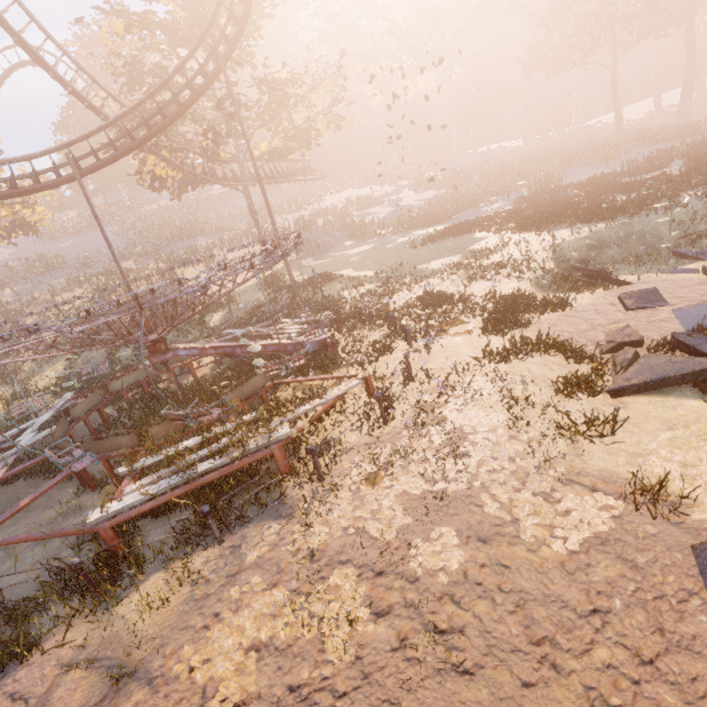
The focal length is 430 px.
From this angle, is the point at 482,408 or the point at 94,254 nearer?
the point at 482,408

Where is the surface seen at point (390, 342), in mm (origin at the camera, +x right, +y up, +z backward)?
(1066, 316, -12628)

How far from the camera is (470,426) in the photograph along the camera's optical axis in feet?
26.4

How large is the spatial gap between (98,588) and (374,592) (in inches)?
182

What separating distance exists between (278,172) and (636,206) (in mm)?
27714

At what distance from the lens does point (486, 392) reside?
9.04 metres

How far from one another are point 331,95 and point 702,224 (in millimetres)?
25281

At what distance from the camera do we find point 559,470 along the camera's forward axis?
671 cm

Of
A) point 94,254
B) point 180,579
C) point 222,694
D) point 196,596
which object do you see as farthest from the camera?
point 94,254

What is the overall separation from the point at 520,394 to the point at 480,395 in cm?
78

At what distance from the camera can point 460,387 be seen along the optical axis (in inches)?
375

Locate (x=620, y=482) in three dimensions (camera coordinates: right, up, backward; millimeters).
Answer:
(3901, -1891, -6309)

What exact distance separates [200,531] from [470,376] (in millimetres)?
6492

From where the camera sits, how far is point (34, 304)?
3735 centimetres

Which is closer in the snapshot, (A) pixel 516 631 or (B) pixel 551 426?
(A) pixel 516 631

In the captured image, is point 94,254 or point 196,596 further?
point 94,254

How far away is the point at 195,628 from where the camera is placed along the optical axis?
17.7 ft

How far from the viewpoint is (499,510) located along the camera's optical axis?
6.04m

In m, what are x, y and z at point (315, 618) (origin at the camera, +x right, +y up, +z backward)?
(-0.46, -3.20, -5.04)

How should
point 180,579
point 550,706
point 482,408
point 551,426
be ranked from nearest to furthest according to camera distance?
point 550,706, point 180,579, point 551,426, point 482,408

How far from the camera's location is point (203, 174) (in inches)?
1197

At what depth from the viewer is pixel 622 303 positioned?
12.3 meters

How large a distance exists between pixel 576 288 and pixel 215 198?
70160 millimetres
